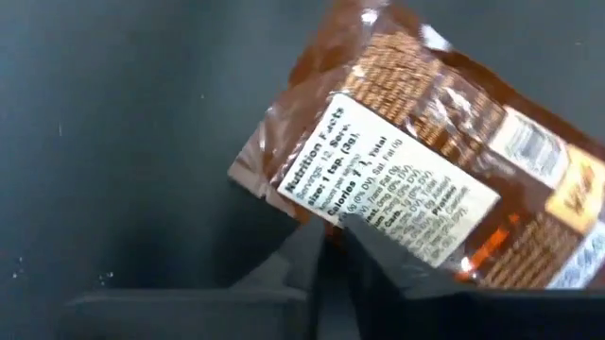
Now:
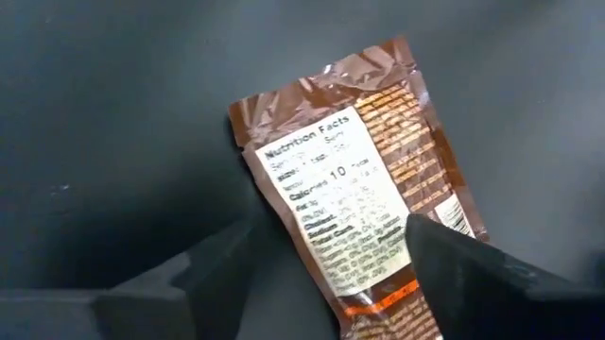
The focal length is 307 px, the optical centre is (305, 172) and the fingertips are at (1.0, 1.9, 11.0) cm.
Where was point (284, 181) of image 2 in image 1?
[316, 203]
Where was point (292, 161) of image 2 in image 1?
[313, 181]
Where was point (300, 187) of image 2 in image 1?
[333, 200]
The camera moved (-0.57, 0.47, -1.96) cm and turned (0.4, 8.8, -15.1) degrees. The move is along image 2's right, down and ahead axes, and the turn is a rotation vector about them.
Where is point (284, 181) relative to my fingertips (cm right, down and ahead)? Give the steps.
Same point in image 1: (316, 203)
Lens distortion: small
With the camera's turn undone = (316, 203) rotated by (-0.4, -8.8, 15.1) degrees = (260, 201)
Disparity in x = 260 - 284 = -24 px
Pixels from centre = 260 - 305 = -45 px
Depth = (focal length * move right - pixels from centre * move ahead) / disparity = (307 * (-0.57) - (-45) * (-1.96)) / (-24) = (-174.99 - 88.2) / (-24) = -263.19 / (-24) = 11.0 cm
Right of the camera = (x - centre x) * depth / focal length = (284 - 305) * 11.0 / 307 = -0.8 cm
Down from the camera = (y - centre y) * depth / focal length = (181 - 172) * 11.0 / 307 = 0.3 cm
Offset = (right, down, depth) - fingertips = (-0.8, 0.3, 11.0) - (1.0, 1.9, 11.0) = (-1.8, -1.6, 0.0) cm
Would closing now pinch that exact spot? maybe
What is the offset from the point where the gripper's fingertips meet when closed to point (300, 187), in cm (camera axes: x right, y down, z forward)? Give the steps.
Same point in image 1: (333, 200)
Lens distortion: small
With the camera's turn undone = (333, 200) rotated by (-0.4, -8.8, 15.1) degrees = (278, 202)
Disparity in x = 278 - 300 = -22 px
Pixels from centre = 278 - 305 = -27 px
Depth = (focal length * move right - pixels from centre * move ahead) / disparity = (307 * (-0.57) - (-27) * (-1.96)) / (-22) = (-174.99 - 52.92) / (-22) = -227.91 / (-22) = 10.4 cm
Right of the camera = (x - centre x) * depth / focal length = (300 - 305) * 10.4 / 307 = -0.2 cm
Down from the camera = (y - centre y) * depth / focal length = (187 - 172) * 10.4 / 307 = 0.5 cm
Offset = (right, down, depth) - fingertips = (-0.2, 0.5, 10.4) - (1.0, 1.9, 11.0) = (-1.2, -1.4, -0.6) cm
Would closing now pinch that exact spot? maybe
